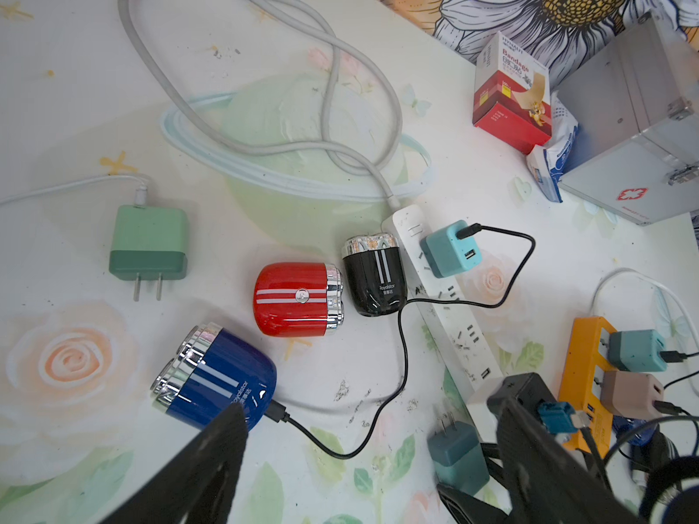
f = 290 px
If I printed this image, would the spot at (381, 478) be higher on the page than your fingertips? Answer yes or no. No.
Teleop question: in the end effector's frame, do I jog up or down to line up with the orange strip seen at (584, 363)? For pointing at the orange strip seen at (584, 363), the required vertical shift in gripper coordinates is down.
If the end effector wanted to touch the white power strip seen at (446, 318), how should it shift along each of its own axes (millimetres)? In the end effector's own frame, reaching the white power strip seen at (446, 318) takes a move of 69 millimetres to the right, 94 millimetres down and 167 millimetres forward.
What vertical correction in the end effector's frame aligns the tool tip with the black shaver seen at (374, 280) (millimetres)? The up/down offset of the black shaver seen at (374, 280) from the tool axis, in gripper coordinates, is 49 millimetres down.
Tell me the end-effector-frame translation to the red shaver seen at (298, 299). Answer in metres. Measured from the fingertips in the gripper's frame, the red shaver seen at (298, 299) lies 0.060 metres to the left, 0.045 metres down and 0.126 metres forward.
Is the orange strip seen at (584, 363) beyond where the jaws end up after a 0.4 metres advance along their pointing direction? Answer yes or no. No
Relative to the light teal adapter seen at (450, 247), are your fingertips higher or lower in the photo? In the photo, the fingertips appear lower than the light teal adapter seen at (450, 247).
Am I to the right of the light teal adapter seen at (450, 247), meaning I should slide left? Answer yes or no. No
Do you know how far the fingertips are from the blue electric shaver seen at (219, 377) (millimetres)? About 143 millimetres straight-line.
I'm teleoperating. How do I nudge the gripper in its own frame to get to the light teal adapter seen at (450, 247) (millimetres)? Go 66 millimetres to the right, 23 millimetres down and 169 millimetres forward.
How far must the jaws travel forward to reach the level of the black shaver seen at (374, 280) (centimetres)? That'd be 15.9 centimetres.
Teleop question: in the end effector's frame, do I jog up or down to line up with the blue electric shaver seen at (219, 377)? You'd move down.
